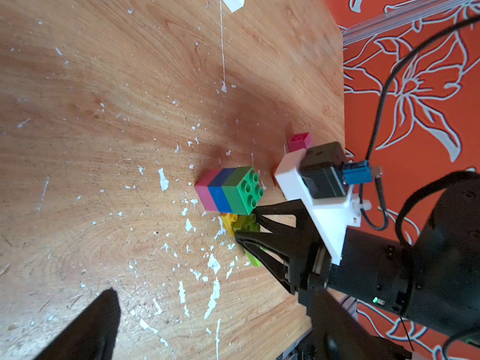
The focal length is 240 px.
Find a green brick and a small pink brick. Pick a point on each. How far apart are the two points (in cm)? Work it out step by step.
Green brick: at (244, 192), depth ≈ 21.5 cm
Small pink brick: at (201, 186), depth ≈ 24.4 cm
Difference in the image plane ≈ 4.0 cm
Depth difference = 24.4 − 21.5 = 2.9 cm
Distance = √(difference in the image plane² + depth difference²) = √(4.0² + 2.9²) = 4.9 cm
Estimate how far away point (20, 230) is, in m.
0.145
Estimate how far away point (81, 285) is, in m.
0.168
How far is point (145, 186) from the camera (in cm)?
20.9
